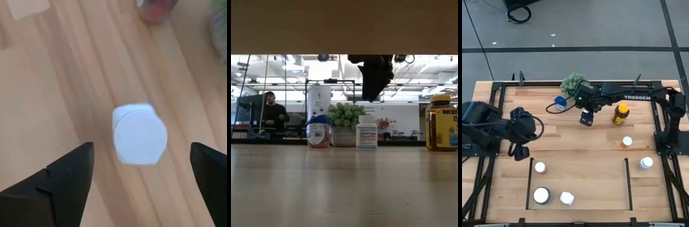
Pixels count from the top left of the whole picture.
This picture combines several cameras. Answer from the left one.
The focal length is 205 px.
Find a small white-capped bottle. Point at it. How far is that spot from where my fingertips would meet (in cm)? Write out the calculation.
Where the fingertips would meet: at (145, 149), depth: about 10.9 cm
Small white-capped bottle: at (139, 133), depth: about 14.6 cm
Ahead = object depth - fingertip depth = 14.6 - 10.9 = 3.7 cm
Right of the fingertips: about 0.0 cm
Down from the fingertips: about -0.5 cm
Straight-line distance = sqrt(ahead^2 + right^2 + down^2) = sqrt(3.7^2 + 0.0^2 + (-0.5)^2) = 3.7 cm
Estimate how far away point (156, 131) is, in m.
0.147
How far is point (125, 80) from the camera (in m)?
0.228
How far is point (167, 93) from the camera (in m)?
0.233
